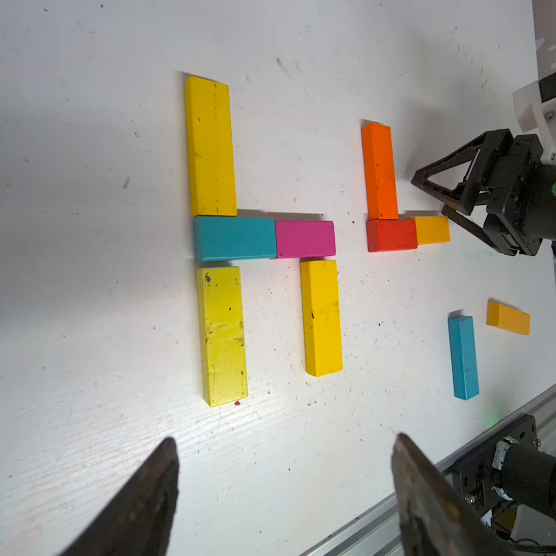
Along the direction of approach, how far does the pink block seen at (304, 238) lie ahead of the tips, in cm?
Around 17.6 centimeters forward.
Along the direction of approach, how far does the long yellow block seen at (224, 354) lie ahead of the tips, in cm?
Around 10.5 centimeters forward.
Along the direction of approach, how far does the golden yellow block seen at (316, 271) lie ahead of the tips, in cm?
Around 16.8 centimeters forward.
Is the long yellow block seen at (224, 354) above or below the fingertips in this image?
In the image, the long yellow block seen at (224, 354) is above the fingertips.
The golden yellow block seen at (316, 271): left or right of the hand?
Right, I think.
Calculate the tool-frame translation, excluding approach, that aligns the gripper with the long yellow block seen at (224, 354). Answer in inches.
To center the long yellow block seen at (224, 354) on the tool axis, the gripper moves 1.6 inches to the left and 2.2 inches down.
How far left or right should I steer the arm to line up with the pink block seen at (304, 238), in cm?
Roughly 1.8 centimeters to the right for the pink block seen at (304, 238).
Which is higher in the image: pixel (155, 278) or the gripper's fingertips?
Pixel (155, 278) is higher in the image.
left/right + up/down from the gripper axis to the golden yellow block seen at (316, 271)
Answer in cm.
Aligning the claw with the golden yellow block seen at (316, 271) in the gripper's own frame takes 2.8 centimeters to the right and 2.7 centimeters down.
